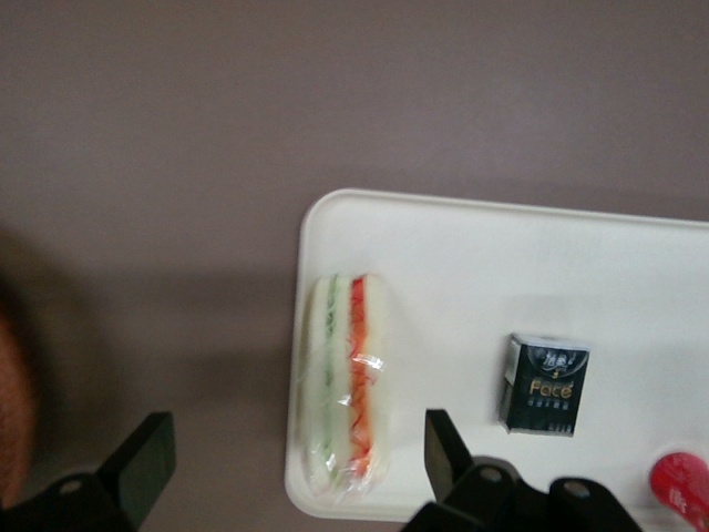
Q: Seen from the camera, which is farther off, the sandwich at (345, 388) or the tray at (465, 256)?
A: tray
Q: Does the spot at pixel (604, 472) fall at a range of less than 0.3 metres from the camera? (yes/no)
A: no
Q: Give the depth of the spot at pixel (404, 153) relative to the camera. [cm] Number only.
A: 32.0
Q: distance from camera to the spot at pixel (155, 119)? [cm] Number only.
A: 30.9
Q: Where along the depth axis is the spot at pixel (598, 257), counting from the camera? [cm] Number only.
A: 33.6
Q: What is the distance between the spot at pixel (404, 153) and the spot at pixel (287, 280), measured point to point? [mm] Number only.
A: 131
